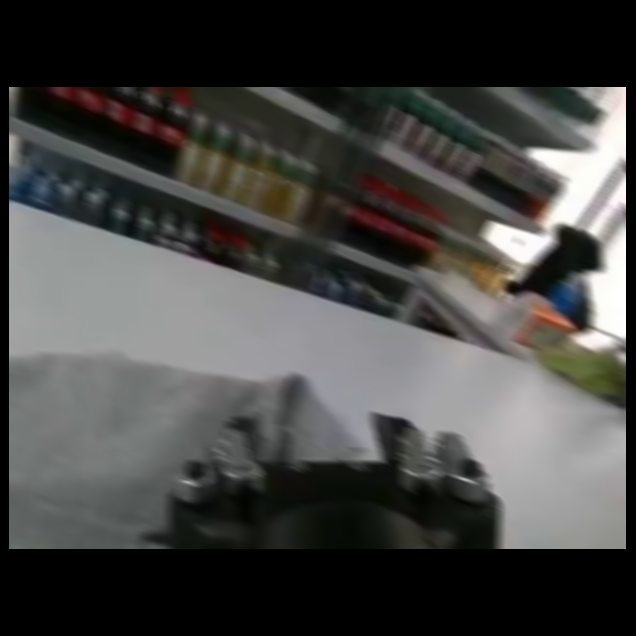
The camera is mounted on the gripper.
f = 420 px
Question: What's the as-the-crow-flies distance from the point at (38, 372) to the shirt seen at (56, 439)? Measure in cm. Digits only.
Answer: 6.2

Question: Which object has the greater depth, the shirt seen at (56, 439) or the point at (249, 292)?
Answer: point at (249, 292)

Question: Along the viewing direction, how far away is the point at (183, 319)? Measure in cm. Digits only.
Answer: 42.1

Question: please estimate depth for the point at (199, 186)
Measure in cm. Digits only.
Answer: 125.2

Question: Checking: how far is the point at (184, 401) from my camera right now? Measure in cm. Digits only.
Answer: 31.4

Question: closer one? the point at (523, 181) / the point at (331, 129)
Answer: point at (331, 129)

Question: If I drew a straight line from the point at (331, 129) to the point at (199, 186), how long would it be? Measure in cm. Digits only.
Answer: 45.3

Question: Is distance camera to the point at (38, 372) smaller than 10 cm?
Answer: No.

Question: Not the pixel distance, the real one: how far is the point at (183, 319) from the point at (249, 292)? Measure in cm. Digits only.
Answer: 15.3

